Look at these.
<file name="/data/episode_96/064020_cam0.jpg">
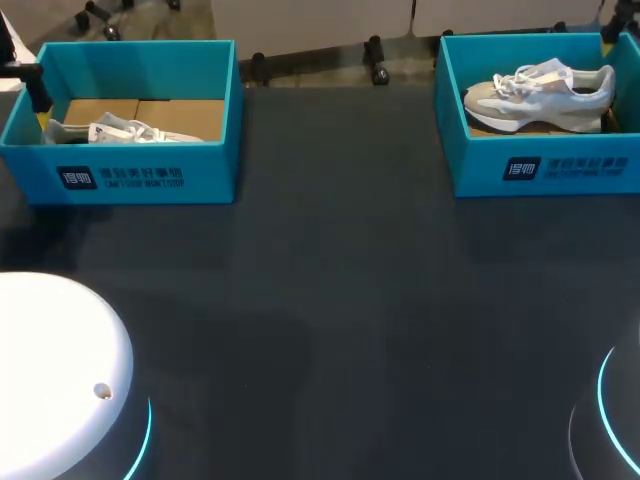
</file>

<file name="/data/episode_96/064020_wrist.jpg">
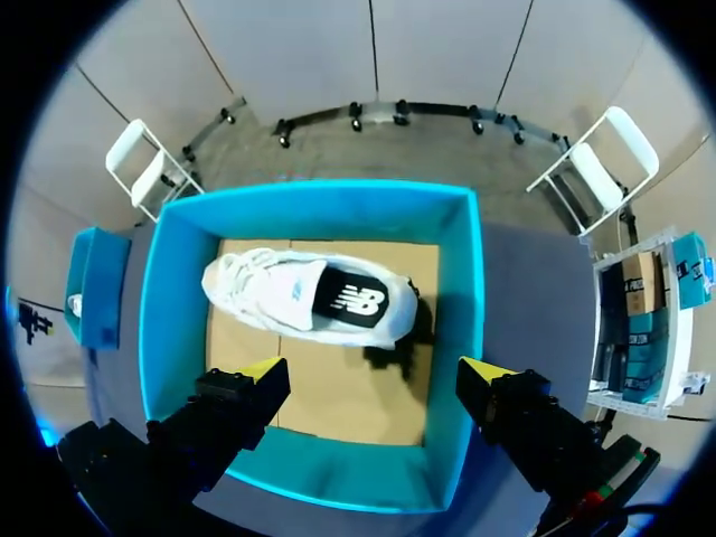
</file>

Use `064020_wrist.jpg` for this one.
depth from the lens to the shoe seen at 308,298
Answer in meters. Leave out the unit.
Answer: 0.197
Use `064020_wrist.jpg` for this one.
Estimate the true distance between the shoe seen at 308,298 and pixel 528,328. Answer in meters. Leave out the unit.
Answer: 0.307
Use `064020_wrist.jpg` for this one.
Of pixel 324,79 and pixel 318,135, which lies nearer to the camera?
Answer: pixel 324,79
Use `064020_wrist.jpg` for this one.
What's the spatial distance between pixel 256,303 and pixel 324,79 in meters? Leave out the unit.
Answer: 1.450
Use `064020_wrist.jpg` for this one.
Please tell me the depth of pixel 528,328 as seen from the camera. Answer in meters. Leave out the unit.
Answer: 0.289
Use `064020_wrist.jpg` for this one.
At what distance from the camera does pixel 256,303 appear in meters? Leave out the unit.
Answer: 0.217
